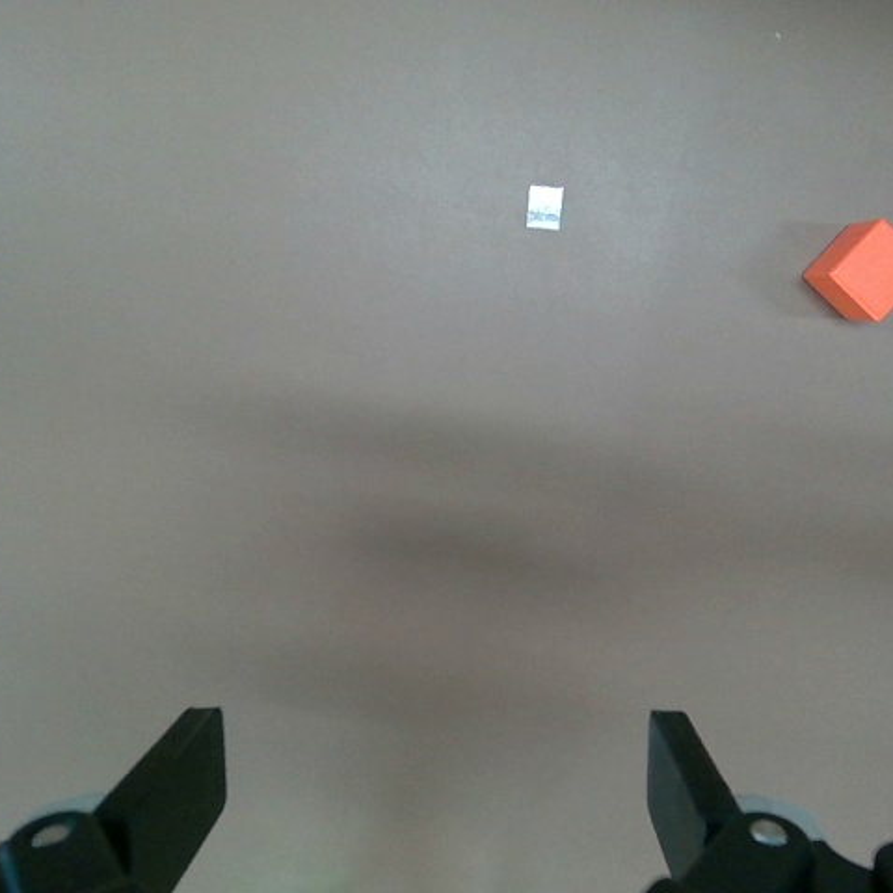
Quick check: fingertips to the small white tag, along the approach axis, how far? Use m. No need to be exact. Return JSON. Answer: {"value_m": 0.38}
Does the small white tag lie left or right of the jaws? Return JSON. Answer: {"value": "right"}
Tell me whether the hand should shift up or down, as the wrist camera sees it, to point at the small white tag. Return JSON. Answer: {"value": "up"}
